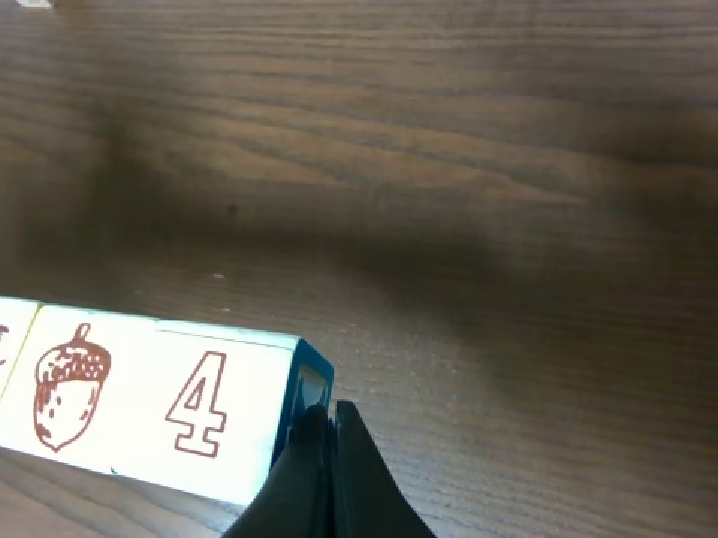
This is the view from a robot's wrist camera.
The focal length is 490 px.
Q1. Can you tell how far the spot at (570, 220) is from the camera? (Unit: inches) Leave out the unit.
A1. 8

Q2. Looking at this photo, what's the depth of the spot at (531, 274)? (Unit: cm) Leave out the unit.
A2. 21

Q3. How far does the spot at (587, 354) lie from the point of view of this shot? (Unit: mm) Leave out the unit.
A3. 197

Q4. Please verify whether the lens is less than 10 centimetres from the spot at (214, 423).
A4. Yes.

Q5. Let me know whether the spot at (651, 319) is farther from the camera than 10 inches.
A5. No.

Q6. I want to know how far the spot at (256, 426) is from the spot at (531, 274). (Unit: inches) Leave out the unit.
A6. 6

